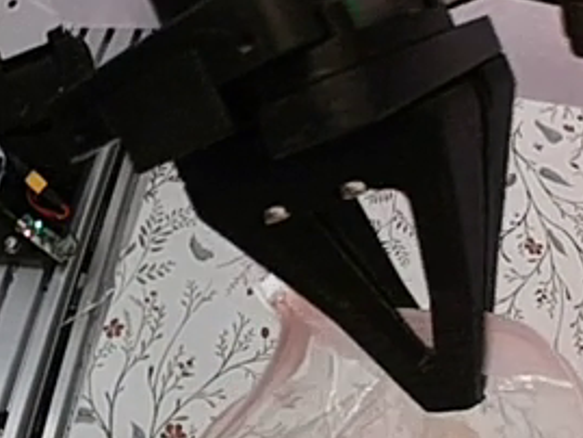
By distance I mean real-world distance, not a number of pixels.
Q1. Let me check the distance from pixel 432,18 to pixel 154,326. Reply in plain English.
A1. Roughly 0.403 metres in a straight line.

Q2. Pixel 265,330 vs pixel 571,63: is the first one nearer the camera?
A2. Yes.

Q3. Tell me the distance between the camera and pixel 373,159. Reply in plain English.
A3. It's about 0.138 metres away.

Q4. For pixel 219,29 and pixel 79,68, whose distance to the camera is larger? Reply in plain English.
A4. Pixel 79,68 lies farther out.

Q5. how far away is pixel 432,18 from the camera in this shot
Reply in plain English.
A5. Depth: 0.132 metres.

